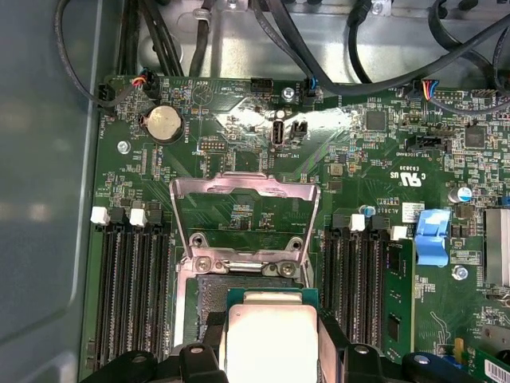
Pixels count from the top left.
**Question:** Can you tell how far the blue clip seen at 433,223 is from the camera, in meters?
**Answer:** The blue clip seen at 433,223 sits about 0.173m away.

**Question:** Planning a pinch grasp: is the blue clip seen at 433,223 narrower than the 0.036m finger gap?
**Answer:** Yes.

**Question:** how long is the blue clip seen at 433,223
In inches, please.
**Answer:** I make the blue clip seen at 433,223 about 1.2in.

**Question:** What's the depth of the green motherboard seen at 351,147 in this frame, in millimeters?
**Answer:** Estimated at 183mm.

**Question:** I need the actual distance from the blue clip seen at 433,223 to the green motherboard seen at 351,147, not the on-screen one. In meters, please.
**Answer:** Close to 0.061m.

